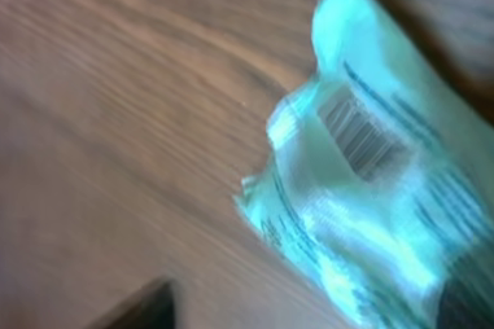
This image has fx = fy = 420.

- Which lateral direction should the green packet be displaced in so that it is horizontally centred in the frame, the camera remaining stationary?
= left
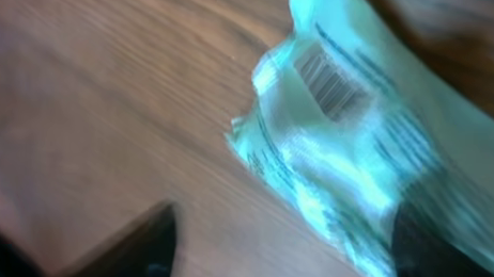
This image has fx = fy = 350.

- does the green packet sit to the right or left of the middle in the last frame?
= right
